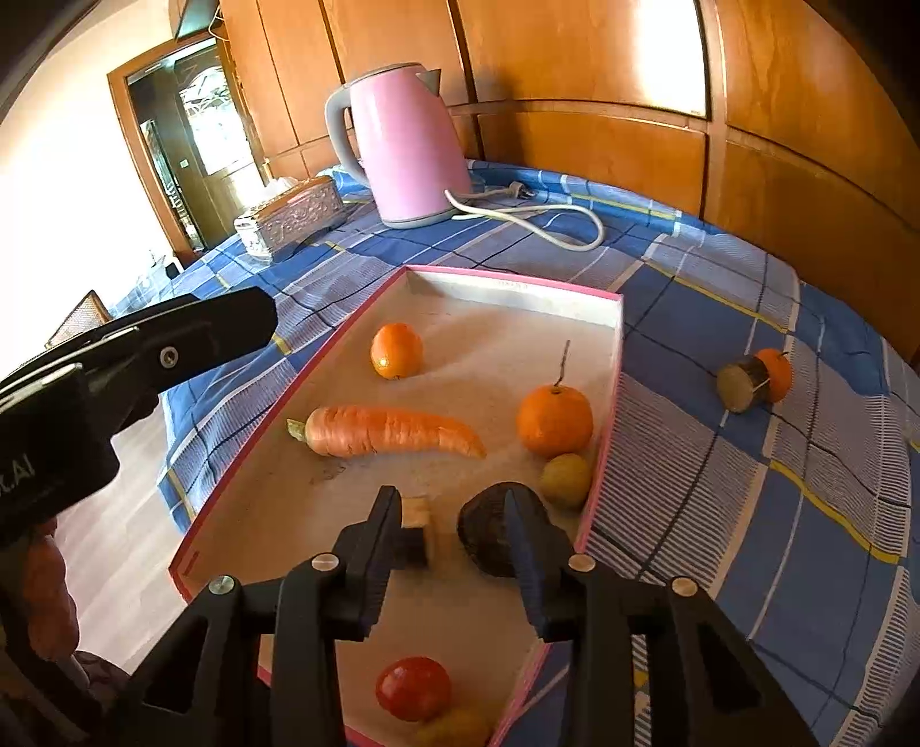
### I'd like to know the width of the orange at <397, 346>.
3.5 cm.

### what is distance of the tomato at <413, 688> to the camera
10.3 cm.

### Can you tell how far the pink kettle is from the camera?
38.2 cm.

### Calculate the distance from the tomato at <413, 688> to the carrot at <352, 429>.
13.4 cm.

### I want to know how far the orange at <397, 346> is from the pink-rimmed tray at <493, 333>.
7.8 cm.

